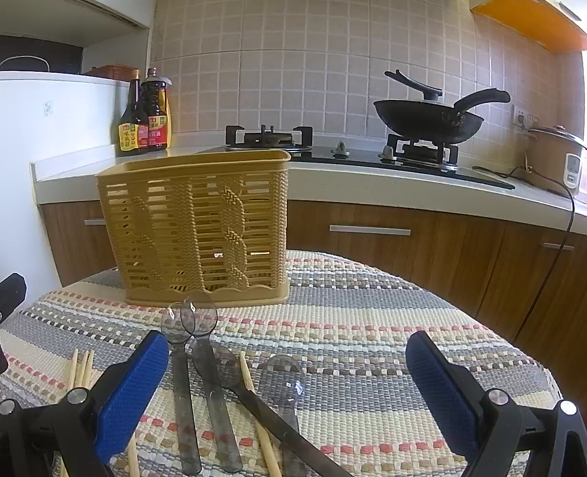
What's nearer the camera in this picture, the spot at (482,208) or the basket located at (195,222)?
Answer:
I'd say the basket located at (195,222).
